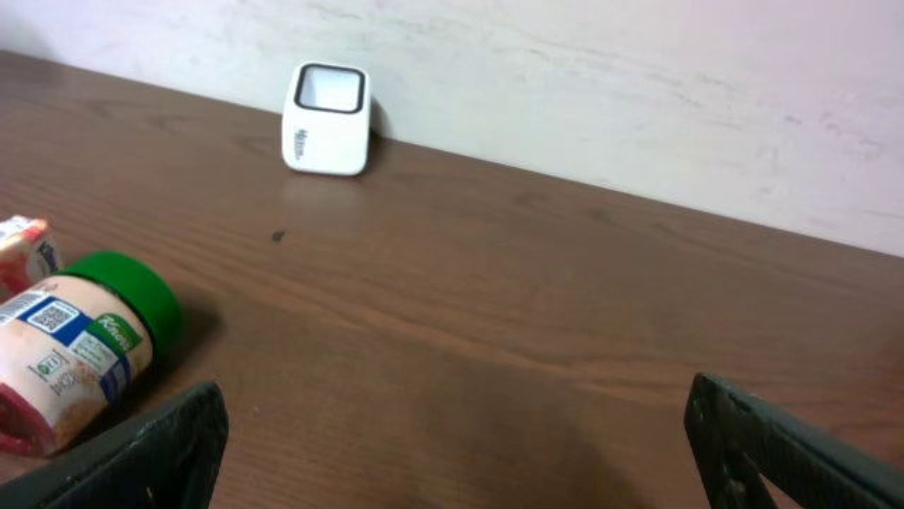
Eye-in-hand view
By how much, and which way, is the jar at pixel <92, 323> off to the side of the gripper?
Left by 16.6 centimetres.

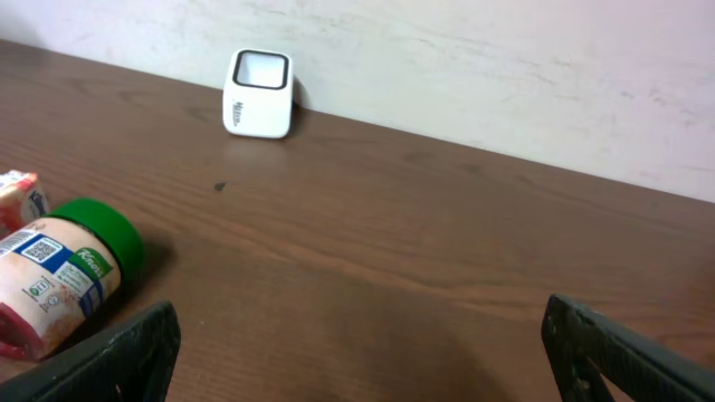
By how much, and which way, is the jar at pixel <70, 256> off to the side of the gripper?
Left by 16.7 centimetres.

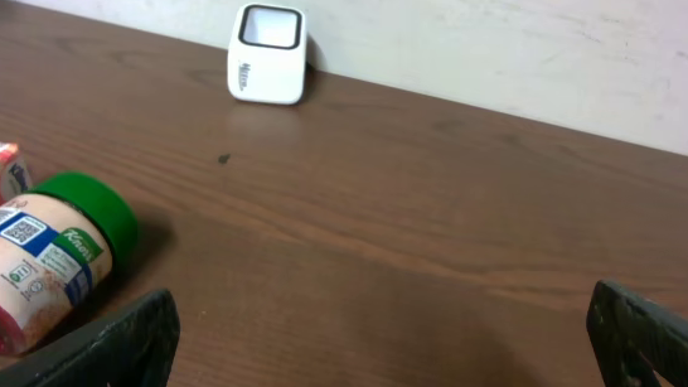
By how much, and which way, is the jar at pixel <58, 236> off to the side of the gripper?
Left by 16.8 centimetres.

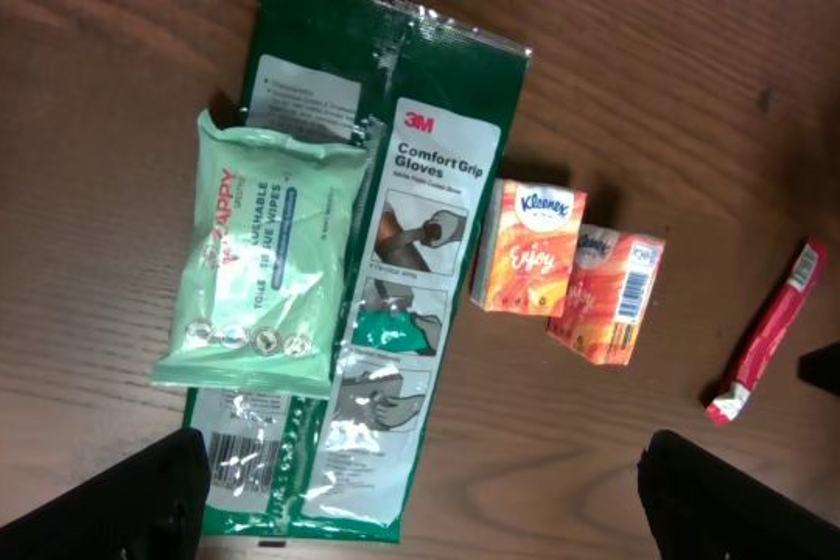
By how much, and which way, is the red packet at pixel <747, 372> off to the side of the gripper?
Right by 24.1 centimetres.

